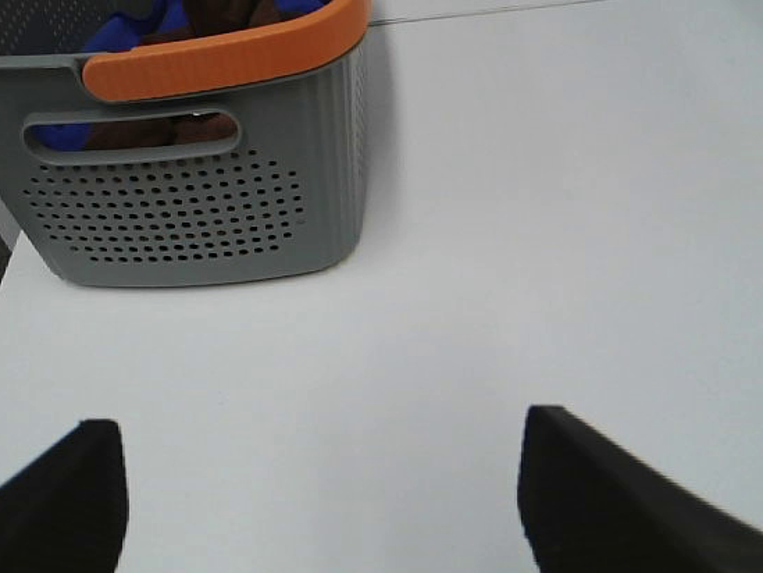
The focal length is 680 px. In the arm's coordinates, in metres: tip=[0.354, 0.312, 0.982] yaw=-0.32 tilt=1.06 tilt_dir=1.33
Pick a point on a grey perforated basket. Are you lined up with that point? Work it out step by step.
Grey perforated basket: pixel (192, 213)
Spot straight below the gripper: below the picture
Offset right in the picture: about -0.096 m
Offset up in the picture: about 0.247 m
Picture right, in the arm's axes = (cos(yaw), sin(yaw)) = (cos(-0.32), sin(-0.32)) = (0.949, -0.315)
Picture up, in the arm's axes = (-sin(yaw), cos(yaw)) = (0.315, 0.949)
Move = offset right * picture right + offset up * picture up = -0.096 * (0.949, -0.315) + 0.247 * (0.315, 0.949) = (-0.013, 0.265) m
New position = tip + move = (0.354, 0.312) + (-0.013, 0.265) = (0.341, 0.577) m
Length of the move = sqrt((-0.013)^2 + 0.265^2) = 0.265 m
Lined up (within 0.02 m)? 0.265 >= 0.02, so no
